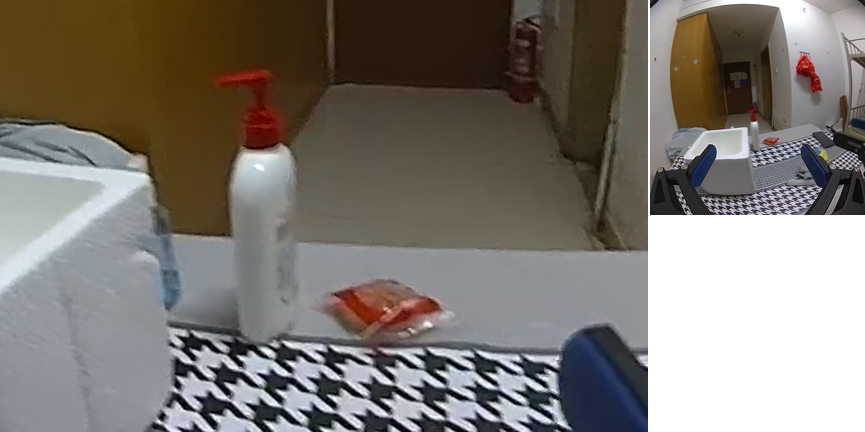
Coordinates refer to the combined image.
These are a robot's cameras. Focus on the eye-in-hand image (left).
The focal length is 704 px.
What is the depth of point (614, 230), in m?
2.020
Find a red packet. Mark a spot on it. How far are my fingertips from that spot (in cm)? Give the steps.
Where the fingertips would meet: at (271, 320), depth ~ 12.9 cm
Red packet: at (386, 307), depth ~ 51.0 cm
Forward = object depth - fingertip depth = 51.0 - 12.9 = 38.1 cm
Right of the fingertips ~ 8.9 cm
Down from the fingertips ~ 9.9 cm
Straight-line distance = sqrt(forward**2 + right**2 + down**2) = sqrt(38.1**2 + 8.9**2 + 9.9**2) = 40.4 cm
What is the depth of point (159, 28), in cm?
172.0
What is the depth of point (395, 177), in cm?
281.1
